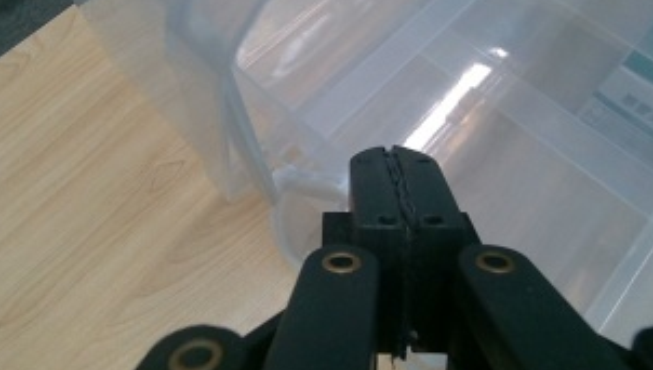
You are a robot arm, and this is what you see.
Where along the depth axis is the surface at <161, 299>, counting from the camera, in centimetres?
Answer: 31 cm
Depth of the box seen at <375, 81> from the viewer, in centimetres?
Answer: 36 cm
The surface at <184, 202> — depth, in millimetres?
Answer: 336 mm
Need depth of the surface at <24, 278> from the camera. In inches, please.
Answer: 13 in
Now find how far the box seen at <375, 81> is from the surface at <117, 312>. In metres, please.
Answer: 0.24 m
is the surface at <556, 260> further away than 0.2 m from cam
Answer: yes
